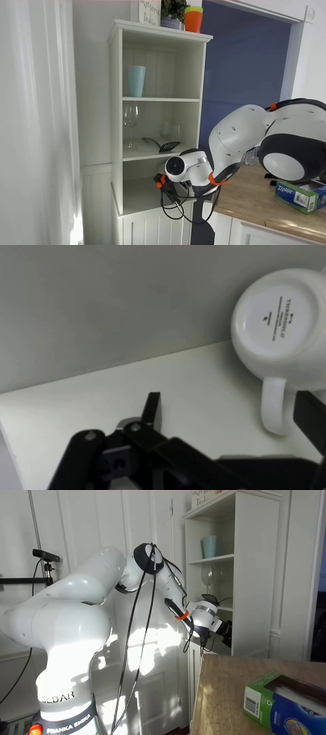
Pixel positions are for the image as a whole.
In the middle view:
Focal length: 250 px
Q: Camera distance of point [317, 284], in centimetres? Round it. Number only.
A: 16
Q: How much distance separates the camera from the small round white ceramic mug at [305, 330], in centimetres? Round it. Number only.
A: 16
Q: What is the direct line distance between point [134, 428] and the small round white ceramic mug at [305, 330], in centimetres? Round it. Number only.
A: 13
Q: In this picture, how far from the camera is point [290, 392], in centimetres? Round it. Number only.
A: 19
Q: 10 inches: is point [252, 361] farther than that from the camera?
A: No.
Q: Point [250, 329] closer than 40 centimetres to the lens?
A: Yes.
